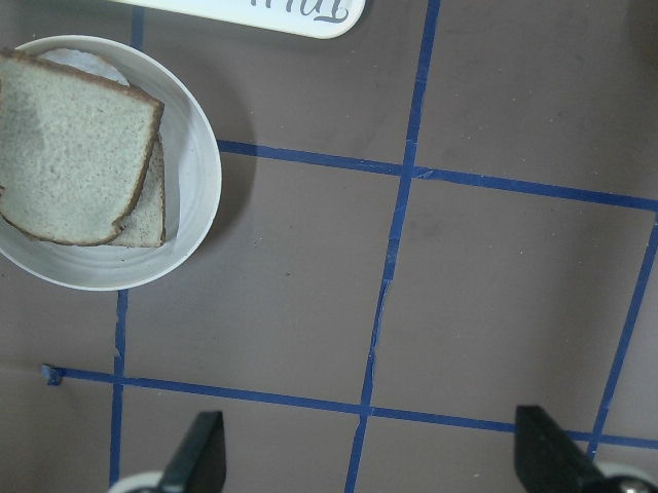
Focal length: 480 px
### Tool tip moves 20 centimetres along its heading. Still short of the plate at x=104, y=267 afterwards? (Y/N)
Y

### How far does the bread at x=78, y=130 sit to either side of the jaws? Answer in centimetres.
20.7 centimetres left, approximately.

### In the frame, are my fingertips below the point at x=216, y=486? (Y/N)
N.

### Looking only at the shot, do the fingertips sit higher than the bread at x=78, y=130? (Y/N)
N.

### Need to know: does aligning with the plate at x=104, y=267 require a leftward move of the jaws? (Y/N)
Y

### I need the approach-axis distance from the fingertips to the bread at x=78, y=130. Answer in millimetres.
Approx. 221 millimetres.

